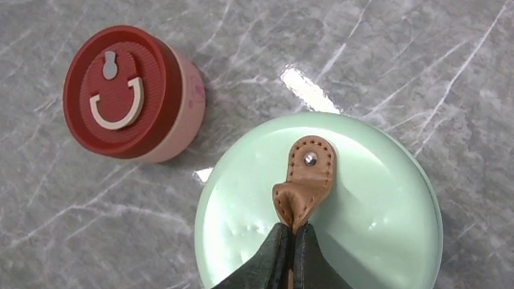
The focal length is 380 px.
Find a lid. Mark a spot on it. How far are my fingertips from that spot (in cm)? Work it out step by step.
Where the fingertips would meet: pixel (293, 233), depth ~ 14.9 cm
Lid: pixel (124, 83), depth ~ 32.4 cm
Ahead = object depth - fingertip depth = 32.4 - 14.9 = 17.5 cm
Right of the fingertips ~ -15.3 cm
Down from the fingertips ~ -10.8 cm
Total distance = sqrt(ahead**2 + right**2 + down**2) = sqrt(17.5**2 + (-15.3)**2 + (-10.8)**2) = 25.6 cm
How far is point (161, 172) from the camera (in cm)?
38.1
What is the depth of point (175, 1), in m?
0.390
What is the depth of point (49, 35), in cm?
44.5
